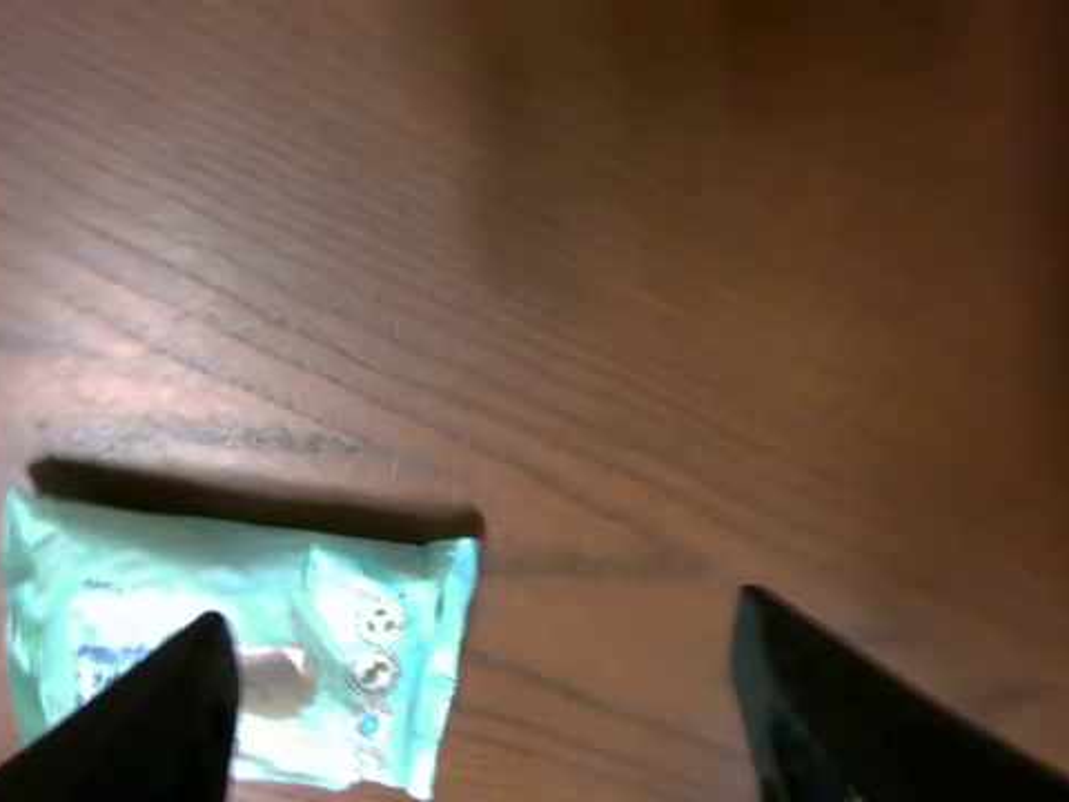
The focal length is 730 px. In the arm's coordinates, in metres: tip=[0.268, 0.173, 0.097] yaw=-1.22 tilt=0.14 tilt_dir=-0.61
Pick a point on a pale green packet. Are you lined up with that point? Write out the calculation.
Pale green packet: pixel (116, 575)
Where the gripper would land: (421, 390)
Gap right in the picture ≈ -0.078 m
Gap up in the picture ≈ -0.039 m
Picture right, in the arm's axes = (cos(yaw), sin(yaw)) = (cos(-1.22), sin(-1.22)) = (0.344, -0.939)
Picture up, in the arm's axes = (-sin(yaw), cos(yaw)) = (0.939, 0.344)
Move = gap right × picture right + gap up × picture up = -0.078 × (0.344, -0.939) + (-0.039) × (0.939, 0.344) = (-0.063, 0.060) m
Goal = tip + move = (0.268, 0.173) + (-0.063, 0.060) = (0.205, 0.233) m
Distance to move = √((-0.063)² + 0.060²) = 0.087 m
Lined up (within 0.02 m)? 0.087 ≥ 0.02, so no
